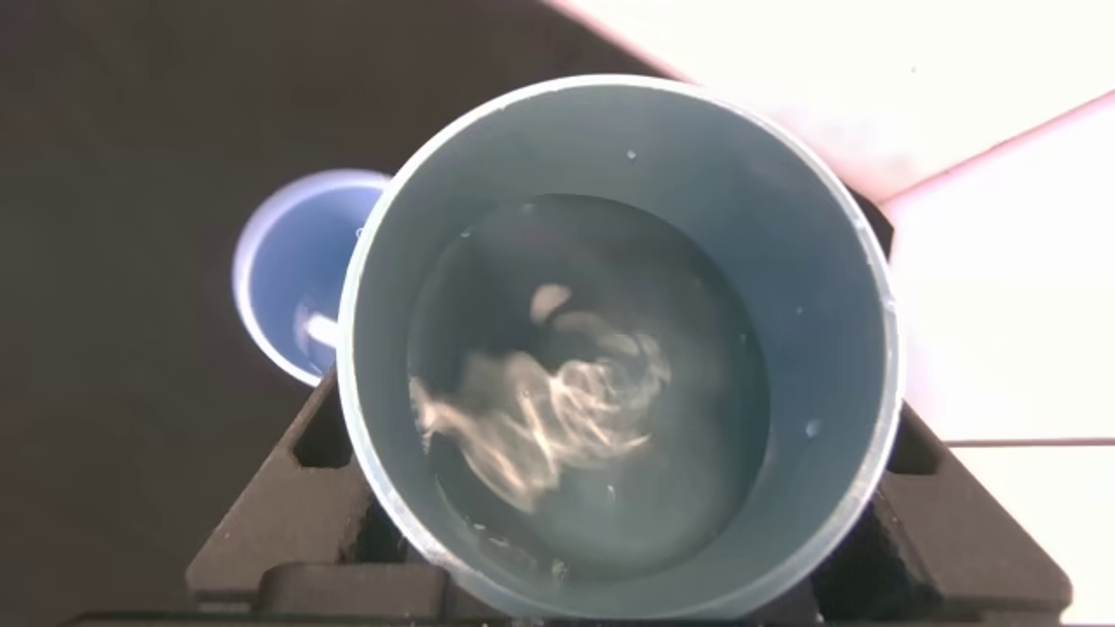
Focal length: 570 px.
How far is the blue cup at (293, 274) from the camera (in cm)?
20.2
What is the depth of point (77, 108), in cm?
27.0
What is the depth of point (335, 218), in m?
0.22
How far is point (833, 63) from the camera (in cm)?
37.2
